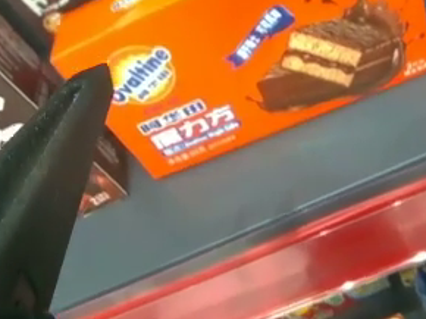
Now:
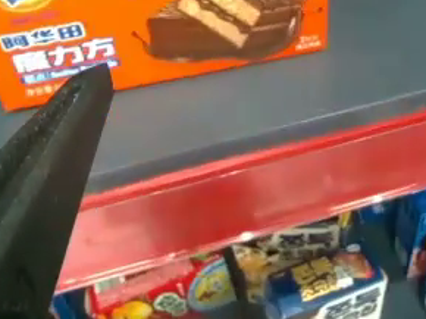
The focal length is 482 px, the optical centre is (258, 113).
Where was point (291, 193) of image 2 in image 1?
[422, 226]
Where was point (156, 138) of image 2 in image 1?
[285, 191]
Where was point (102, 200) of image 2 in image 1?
[248, 257]
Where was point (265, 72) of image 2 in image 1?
[376, 104]
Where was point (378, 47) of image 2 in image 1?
out of view
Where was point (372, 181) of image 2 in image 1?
out of view
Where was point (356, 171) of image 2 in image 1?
out of view
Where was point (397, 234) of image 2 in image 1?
out of view
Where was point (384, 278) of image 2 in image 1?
out of view
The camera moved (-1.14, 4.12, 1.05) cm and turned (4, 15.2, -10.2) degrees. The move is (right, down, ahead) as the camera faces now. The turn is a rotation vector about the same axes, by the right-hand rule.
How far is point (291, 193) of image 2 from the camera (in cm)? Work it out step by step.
Match in image 1: (422, 226)
Lens distortion: small
Corrected for the turn = (422, 226) rotated by (-4, -15.2, 10.2) degrees = (266, 272)
Disparity in y = 272 − 193 = 79 px
Pixels from centre = 272 − 113 = 159 px
Depth = (focal length × move down − pixels from centre × move ahead) ÷ disparity = (482 × 4.12 − 159 × 1.05) ÷ 79 = (1985.84 − 166.95) ÷ 79 = 1818.89 ÷ 79 = 23.0 cm
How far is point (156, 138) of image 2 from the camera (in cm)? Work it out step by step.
Match in image 1: (285, 191)
Lens distortion: small
Corrected for the turn = (285, 191) rotated by (-4, -15.2, 10.2) degrees = (138, 220)
Disparity in y = 220 − 138 = 82 px
Pixels from centre = 220 − 113 = 107 px
Depth = (focal length × move down − pixels from centre × move ahead) ÷ disparity = (482 × 4.12 − 107 × 1.05) ÷ 82 = (1985.84 − 112.35) ÷ 82 = 1873.49 ÷ 82 = 22.8 cm
